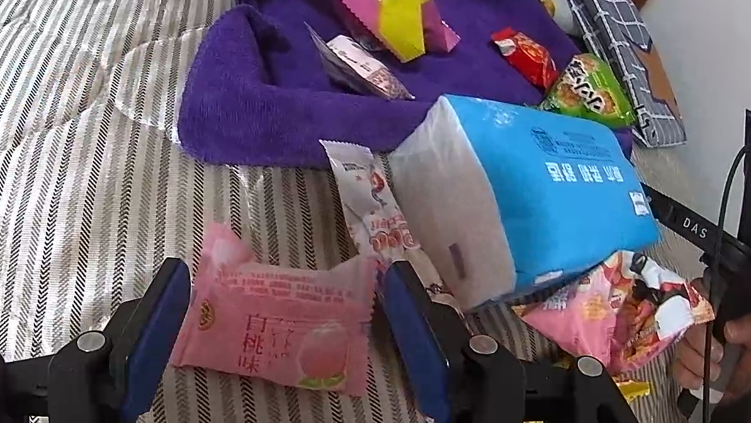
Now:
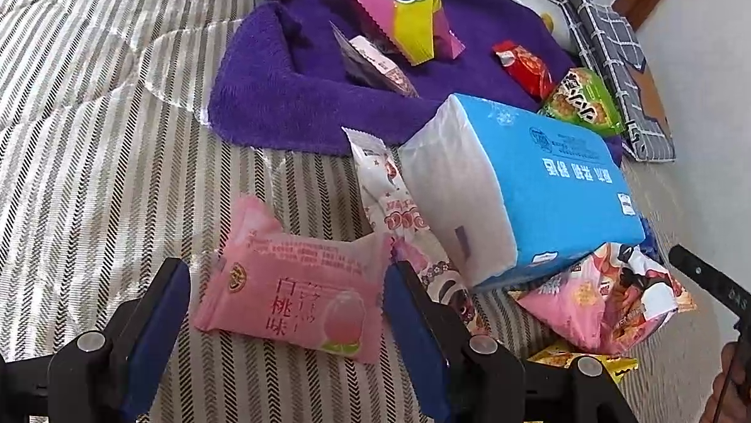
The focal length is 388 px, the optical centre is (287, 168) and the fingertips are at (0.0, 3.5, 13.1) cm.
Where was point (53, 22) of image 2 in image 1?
[25, 43]
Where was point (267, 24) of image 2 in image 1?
[237, 30]
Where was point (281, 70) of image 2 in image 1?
[251, 82]
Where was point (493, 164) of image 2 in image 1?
[489, 173]
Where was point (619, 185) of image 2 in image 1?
[631, 183]
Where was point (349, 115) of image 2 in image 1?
[328, 125]
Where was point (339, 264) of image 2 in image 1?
[316, 296]
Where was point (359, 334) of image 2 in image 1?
[342, 366]
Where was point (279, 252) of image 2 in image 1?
[249, 285]
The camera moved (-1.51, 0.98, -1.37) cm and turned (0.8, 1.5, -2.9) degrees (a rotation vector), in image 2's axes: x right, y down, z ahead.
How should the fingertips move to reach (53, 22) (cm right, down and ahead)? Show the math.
Same point in image 1: (25, 43)
Lens distortion: too large to triangulate
Depth by eye ≈ 19.9 cm
Right of the camera ≈ -14.7 cm
Down from the camera ≈ -9.1 cm
Offset = (right, down, depth) - fingertips = (-14.7, -9.1, 19.9) - (0.0, 3.5, 13.1) = (-14.7, -12.6, 6.8) cm
Would the fingertips close on that exact spot? no
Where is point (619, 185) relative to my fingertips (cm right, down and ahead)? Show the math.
Same point in image 1: (631, 183)
Lens distortion: too large to triangulate
Depth by eye ≈ 17.6 cm
Right of the camera ≈ 20.8 cm
Down from the camera ≈ 1.1 cm
Offset = (right, down, depth) - fingertips = (20.8, 1.1, 17.6) - (0.0, 3.5, 13.1) = (20.8, -2.4, 4.5) cm
Would the fingertips close on that exact spot? no
